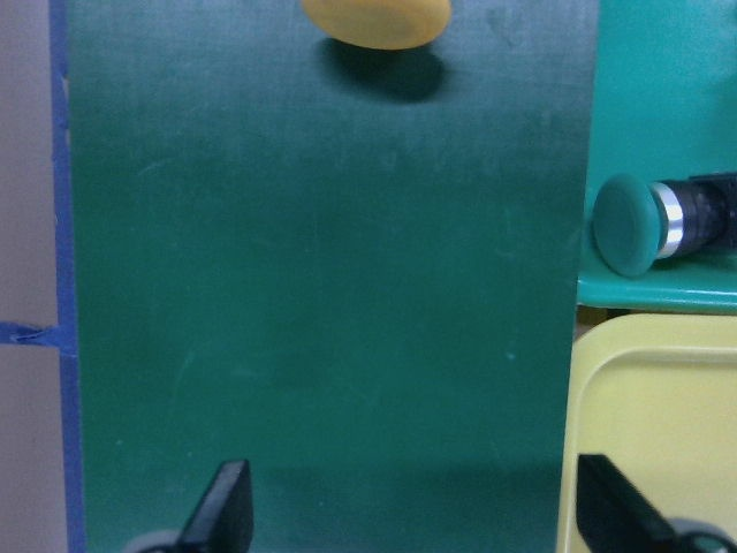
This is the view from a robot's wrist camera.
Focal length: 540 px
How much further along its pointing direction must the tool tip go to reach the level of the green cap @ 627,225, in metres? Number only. 0.046
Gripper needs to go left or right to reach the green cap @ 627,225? right
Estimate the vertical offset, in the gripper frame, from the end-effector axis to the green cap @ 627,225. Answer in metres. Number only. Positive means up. 0.072
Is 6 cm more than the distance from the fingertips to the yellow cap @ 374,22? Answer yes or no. No.
